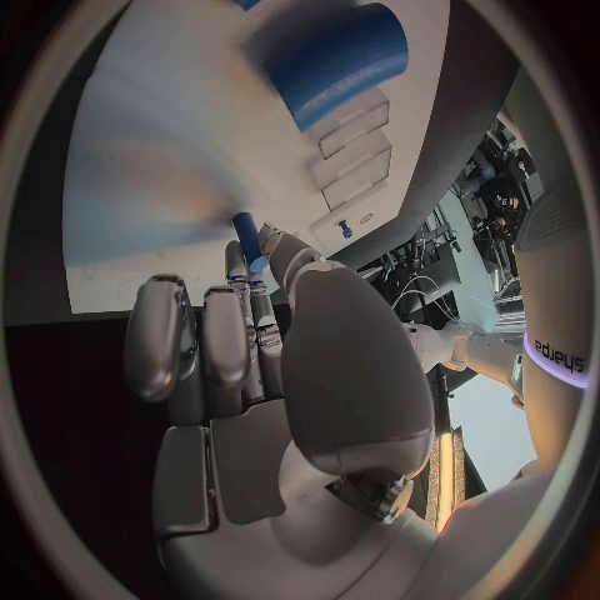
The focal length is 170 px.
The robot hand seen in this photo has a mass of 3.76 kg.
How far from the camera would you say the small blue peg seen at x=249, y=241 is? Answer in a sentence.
The camera's distance to the small blue peg seen at x=249, y=241 comes out to 4.9 in.
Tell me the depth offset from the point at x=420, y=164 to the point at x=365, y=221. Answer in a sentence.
The front-to-back separation from the point at x=420, y=164 back to the point at x=365, y=221 is 3.5 in.
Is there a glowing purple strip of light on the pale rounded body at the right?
Yes, there is.
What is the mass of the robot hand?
3.76 kg
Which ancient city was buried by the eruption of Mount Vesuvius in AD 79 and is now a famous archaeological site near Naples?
Pompeii
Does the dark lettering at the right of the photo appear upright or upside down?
The lettering appears upside down.
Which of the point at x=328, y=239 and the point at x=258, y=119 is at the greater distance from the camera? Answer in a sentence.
In this photo, of the point at x=328, y=239 and the point at x=258, y=119, the more distant one is the point at x=328, y=239.
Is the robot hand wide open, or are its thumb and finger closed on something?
The thumb and finger are closed on a small object.
